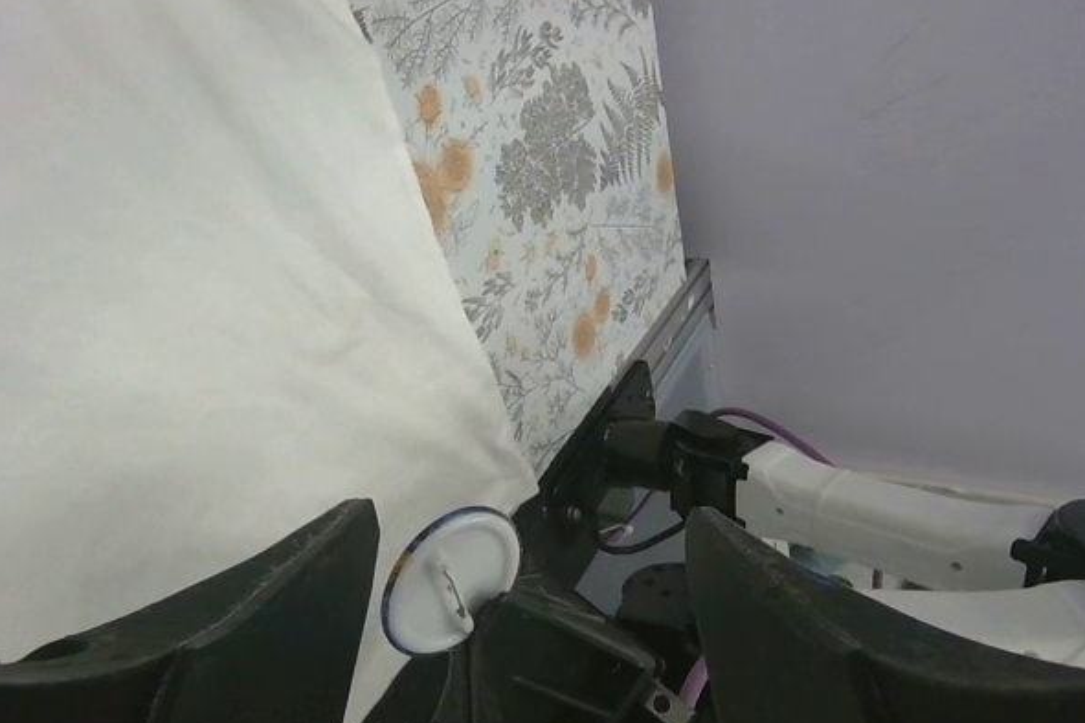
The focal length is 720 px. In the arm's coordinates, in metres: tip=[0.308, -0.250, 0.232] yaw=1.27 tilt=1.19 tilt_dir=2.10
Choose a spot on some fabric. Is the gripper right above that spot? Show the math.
Fabric: pixel (221, 344)
Going straight down, the gripper lands at: (34, 446)
Offset right in the picture ≈ 0.076 m
Offset up in the picture ≈ 0.036 m
Picture right, in the arm's axes = (cos(yaw), sin(yaw)) = (cos(1.27), sin(1.27)) = (0.296, 0.955)
Picture up, in the arm's axes = (-sin(yaw), cos(yaw)) = (-0.955, 0.296)
Move = offset right × picture right + offset up × picture up = 0.076 × (0.296, 0.955) + 0.036 × (-0.955, 0.296) = (-0.012, 0.083) m
Target = tip + move = (0.308, -0.250) + (-0.012, 0.083) = (0.296, -0.167) m
Length of the move = √((-0.012)² + 0.083²) = 0.084 m
Lined up (within 0.02 m)? 0.084 ≥ 0.02, so no
